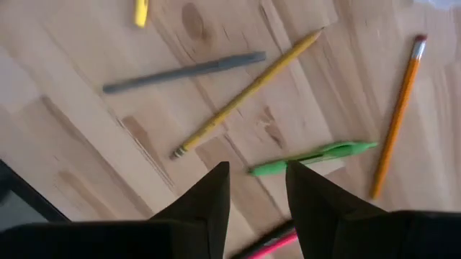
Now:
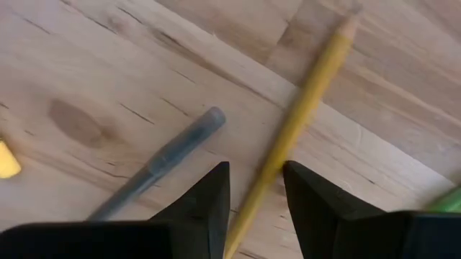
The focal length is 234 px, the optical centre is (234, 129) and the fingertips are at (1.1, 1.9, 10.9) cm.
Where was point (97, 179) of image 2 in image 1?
[179, 55]
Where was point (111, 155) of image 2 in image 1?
[197, 46]
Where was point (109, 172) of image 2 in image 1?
[189, 54]
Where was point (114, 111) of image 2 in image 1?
[217, 28]
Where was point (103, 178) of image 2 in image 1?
[183, 56]
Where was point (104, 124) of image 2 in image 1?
[207, 30]
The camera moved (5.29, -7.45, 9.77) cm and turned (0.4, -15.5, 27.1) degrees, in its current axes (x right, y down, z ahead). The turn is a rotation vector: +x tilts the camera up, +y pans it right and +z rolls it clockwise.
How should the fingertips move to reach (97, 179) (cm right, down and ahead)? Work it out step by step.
Match in image 1: (179, 55)
Lens distortion: small
Without the rotation = (179, 55) rotated by (-0.4, 15.5, -27.1) degrees = (215, 77)
Parallax in x = 215 - 97 = 118 px
Pixels from centre = 215 - 234 = -19 px
Depth = (focal length * move right - pixels from centre * move ahead) / parallax = (234 * 5.29 - (-19) * 9.77) / 118 = (1237.86 - (-185.63)) / 118 = 1423.49 / 118 = 12.1 cm
Right of the camera = (x - centre x) * depth / focal length = (97 - 234) * 12.1 / 234 = -7.1 cm
Down from the camera = (y - centre y) * depth / focal length = (179 - 129) * 12.1 / 234 = 2.6 cm
Offset = (right, down, depth) - fingertips = (-7.1, 2.6, 12.1) - (1.1, 1.9, 10.9) = (-8.2, 0.7, 1.2) cm
Between the fingers? no
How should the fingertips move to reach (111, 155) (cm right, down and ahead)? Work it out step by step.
Match in image 1: (197, 46)
Lens distortion: small
Without the rotation = (197, 46) rotated by (-0.4, 15.5, -27.1) degrees = (226, 61)
Parallax in x = 226 - 111 = 115 px
Pixels from centre = 226 - 234 = -8 px
Depth = (focal length * move right - pixels from centre * move ahead) / parallax = (234 * 5.29 - (-8) * 9.77) / 115 = (1237.86 - (-78.16)) / 115 = 1316.02 / 115 = 11.4 cm
Right of the camera = (x - centre x) * depth / focal length = (111 - 234) * 11.4 / 234 = -6.0 cm
Down from the camera = (y - centre y) * depth / focal length = (155 - 129) * 11.4 / 234 = 1.3 cm
Offset = (right, down, depth) - fingertips = (-6.0, 1.3, 11.4) - (1.1, 1.9, 10.9) = (-7.1, -0.6, 0.5) cm
Between the fingers? no
